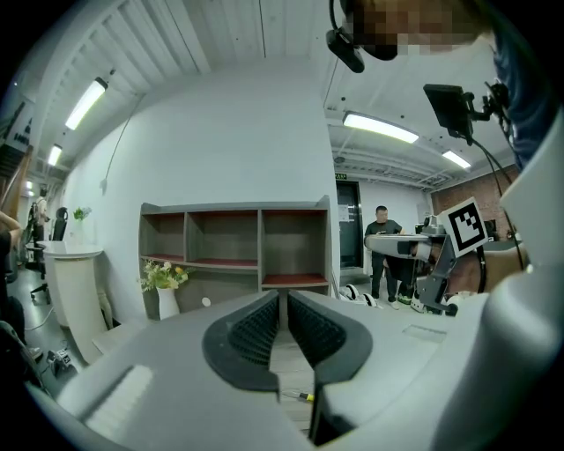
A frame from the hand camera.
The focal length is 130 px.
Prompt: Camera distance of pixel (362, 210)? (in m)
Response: Approximately 3.349 m

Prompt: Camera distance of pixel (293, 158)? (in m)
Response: Approximately 0.629 m

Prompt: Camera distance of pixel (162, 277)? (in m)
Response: Approximately 0.388 m

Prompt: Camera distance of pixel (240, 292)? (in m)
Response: Approximately 0.558 m

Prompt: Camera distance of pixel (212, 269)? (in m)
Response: Approximately 0.557 m

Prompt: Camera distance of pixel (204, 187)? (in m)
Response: Approximately 0.622 m

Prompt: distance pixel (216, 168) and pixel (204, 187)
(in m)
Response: Approximately 0.118 m

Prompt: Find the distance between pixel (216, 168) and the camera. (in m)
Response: Approximately 0.631 m

